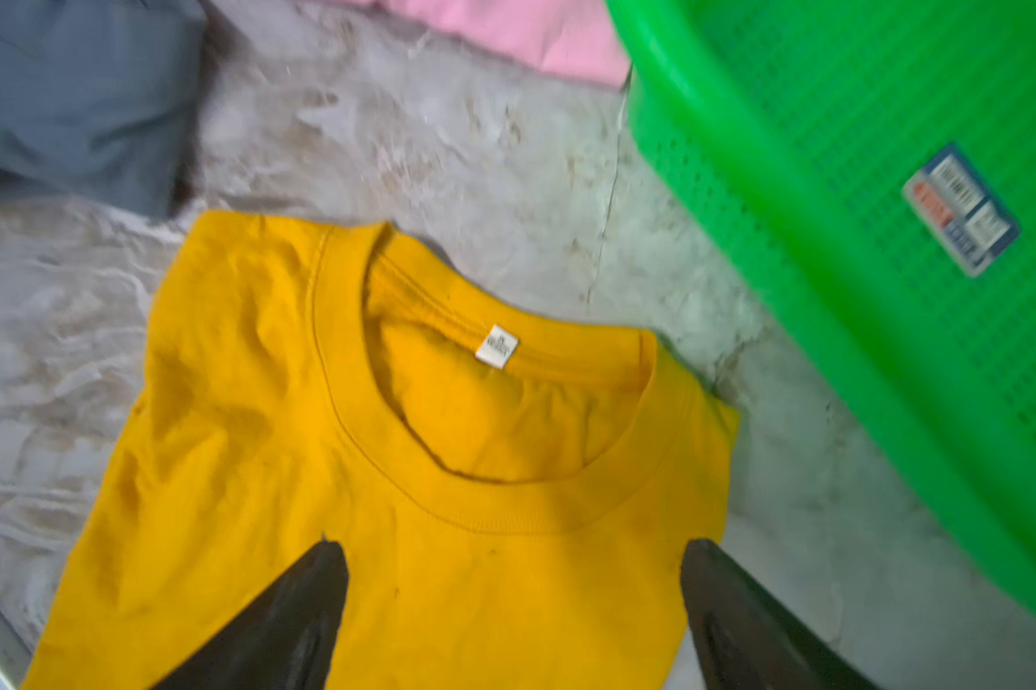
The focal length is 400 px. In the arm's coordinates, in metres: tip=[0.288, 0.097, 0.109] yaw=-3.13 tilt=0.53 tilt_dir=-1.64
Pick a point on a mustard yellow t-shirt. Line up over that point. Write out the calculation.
Mustard yellow t-shirt: at (388, 472)
Going straight down, the gripper lands at: (510, 466)
Gap right in the image ≈ -0.056 m
Gap up in the image ≈ -0.003 m
Image right, in the arm's axes = (cos(yaw), sin(yaw)) = (cos(-3.13), sin(-3.13)) = (-1.000, -0.012)
Image up, in the arm's axes = (-sin(yaw), cos(yaw)) = (0.012, -1.000)
Move = gap right × image right + gap up × image up = -0.056 × (-1.000, -0.012) + (-0.003) × (0.012, -1.000) = (0.056, 0.004) m
Goal = tip + move = (0.288, 0.097) + (0.056, 0.004) = (0.344, 0.101) m
Distance to move = √(0.056² + 0.004²) = 0.056 m
Lined up to begin with (within 0.02 m)? 0.056 ≥ 0.02, so no
